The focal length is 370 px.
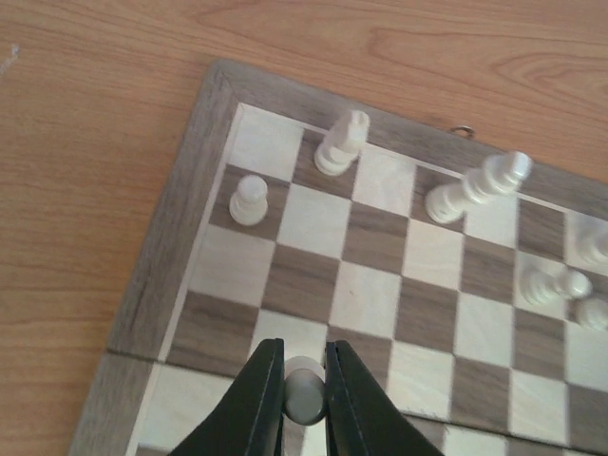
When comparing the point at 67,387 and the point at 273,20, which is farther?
the point at 273,20

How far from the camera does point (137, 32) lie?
205mm

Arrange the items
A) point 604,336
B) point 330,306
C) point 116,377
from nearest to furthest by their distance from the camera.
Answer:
point 116,377 → point 330,306 → point 604,336

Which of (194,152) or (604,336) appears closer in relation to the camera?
(194,152)

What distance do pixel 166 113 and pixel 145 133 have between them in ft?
0.052

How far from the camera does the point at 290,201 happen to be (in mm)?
172

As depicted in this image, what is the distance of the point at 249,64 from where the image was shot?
215mm

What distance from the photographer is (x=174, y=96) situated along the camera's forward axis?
0.657ft

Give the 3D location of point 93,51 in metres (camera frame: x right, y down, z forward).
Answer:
(-0.111, -0.095, 0.197)

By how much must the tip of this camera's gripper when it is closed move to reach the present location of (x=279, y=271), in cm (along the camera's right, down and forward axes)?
(-1.1, -1.6, 6.8)

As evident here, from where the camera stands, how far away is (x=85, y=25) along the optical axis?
0.200m

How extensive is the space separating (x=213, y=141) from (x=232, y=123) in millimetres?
13

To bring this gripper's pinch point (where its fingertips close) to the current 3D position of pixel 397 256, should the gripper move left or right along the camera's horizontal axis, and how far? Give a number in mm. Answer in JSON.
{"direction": "right", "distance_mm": 45}

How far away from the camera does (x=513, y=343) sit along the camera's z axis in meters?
0.178

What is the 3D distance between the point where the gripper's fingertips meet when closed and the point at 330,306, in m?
0.070

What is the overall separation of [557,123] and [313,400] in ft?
0.864

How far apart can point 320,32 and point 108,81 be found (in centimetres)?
12.8

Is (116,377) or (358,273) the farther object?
(358,273)

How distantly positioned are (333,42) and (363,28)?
0.025 metres

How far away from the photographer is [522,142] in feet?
0.799

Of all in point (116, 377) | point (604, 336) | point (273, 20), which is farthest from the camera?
point (273, 20)

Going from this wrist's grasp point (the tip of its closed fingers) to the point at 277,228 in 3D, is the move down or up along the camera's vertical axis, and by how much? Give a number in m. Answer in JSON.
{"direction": "up", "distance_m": 0.035}

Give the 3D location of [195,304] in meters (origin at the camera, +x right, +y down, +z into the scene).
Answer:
(-0.043, 0.031, 0.152)

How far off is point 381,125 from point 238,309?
117mm

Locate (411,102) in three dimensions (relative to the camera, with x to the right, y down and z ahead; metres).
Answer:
(0.070, -0.080, 0.233)

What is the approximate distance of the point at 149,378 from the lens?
142 millimetres

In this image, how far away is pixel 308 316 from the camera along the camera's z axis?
0.160 meters
